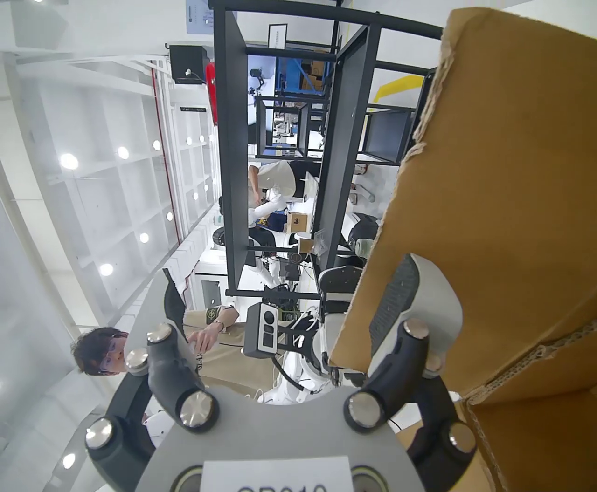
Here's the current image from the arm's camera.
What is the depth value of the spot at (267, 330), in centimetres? 29
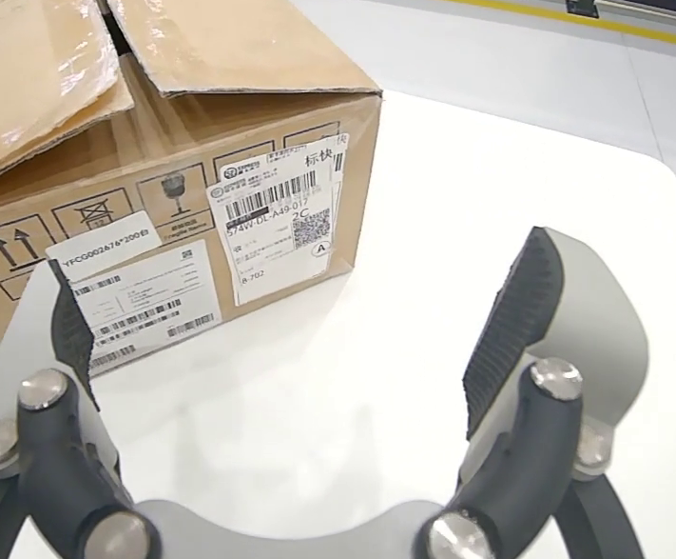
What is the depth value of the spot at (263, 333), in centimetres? 34
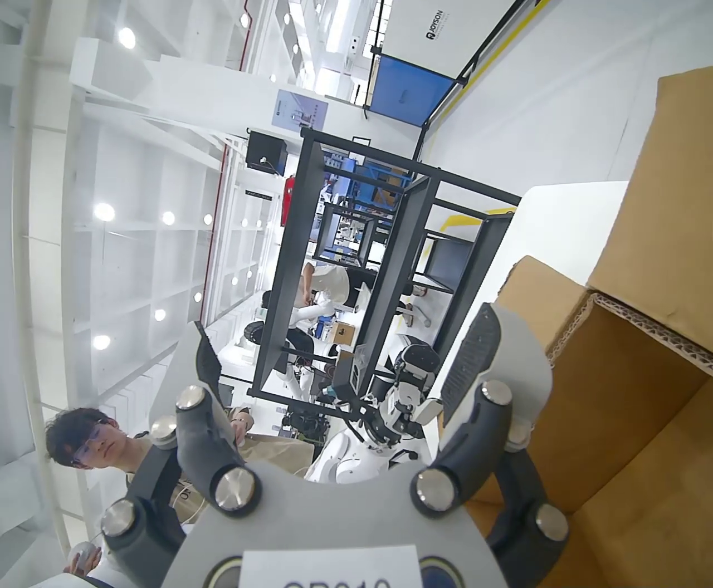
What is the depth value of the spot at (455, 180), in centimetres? 67
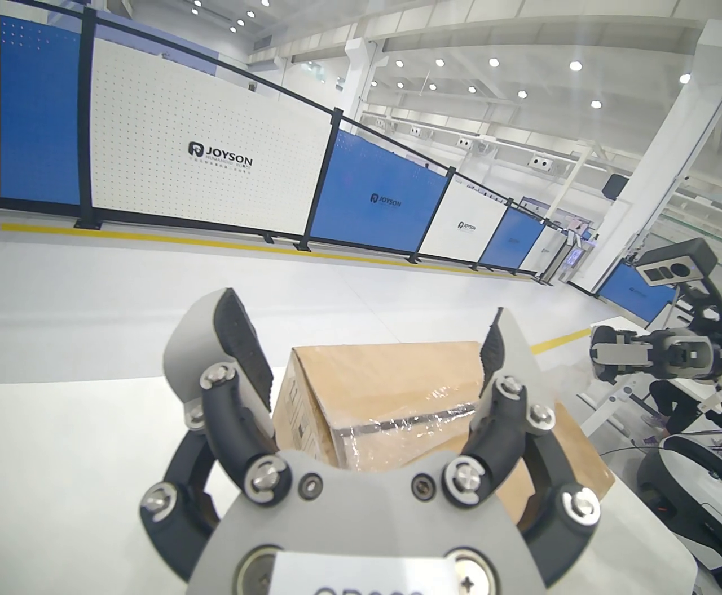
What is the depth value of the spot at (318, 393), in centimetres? 23
